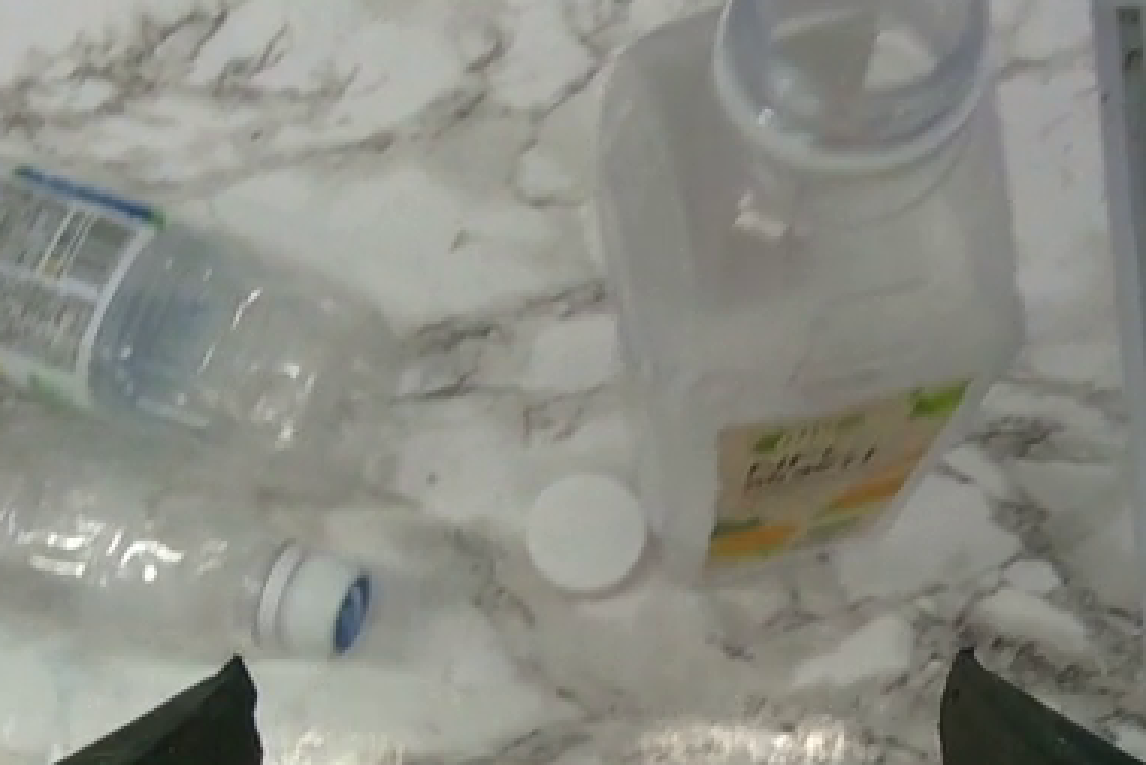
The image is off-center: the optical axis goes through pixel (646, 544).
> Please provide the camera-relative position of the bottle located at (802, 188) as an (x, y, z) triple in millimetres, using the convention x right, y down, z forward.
[24, -55, 183]
